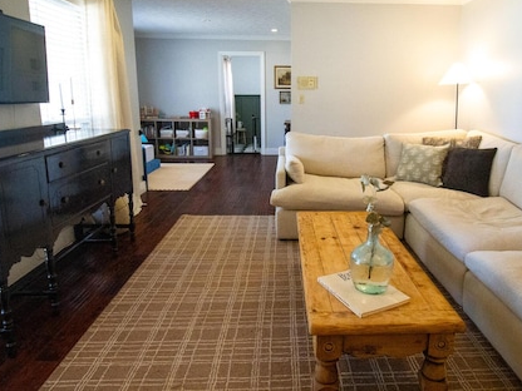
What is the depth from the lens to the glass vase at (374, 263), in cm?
155.9
